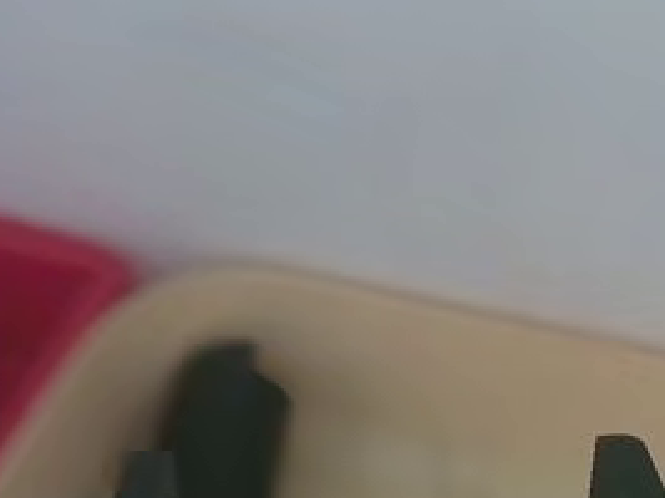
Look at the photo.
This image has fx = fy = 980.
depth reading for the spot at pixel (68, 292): 375 millimetres.
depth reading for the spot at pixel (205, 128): 332 millimetres.
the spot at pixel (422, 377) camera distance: 351 millimetres.
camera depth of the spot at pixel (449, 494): 365 millimetres.
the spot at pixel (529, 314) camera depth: 332 millimetres.
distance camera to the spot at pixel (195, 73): 317 millimetres.
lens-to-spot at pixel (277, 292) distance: 346 millimetres.
